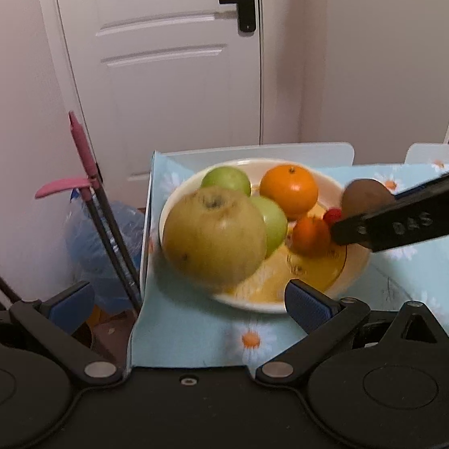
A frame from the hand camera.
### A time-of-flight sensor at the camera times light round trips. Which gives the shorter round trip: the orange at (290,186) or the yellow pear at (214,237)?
the yellow pear

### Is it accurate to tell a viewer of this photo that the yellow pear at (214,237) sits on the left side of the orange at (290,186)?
yes

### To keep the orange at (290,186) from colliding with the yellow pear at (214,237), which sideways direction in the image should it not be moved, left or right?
left

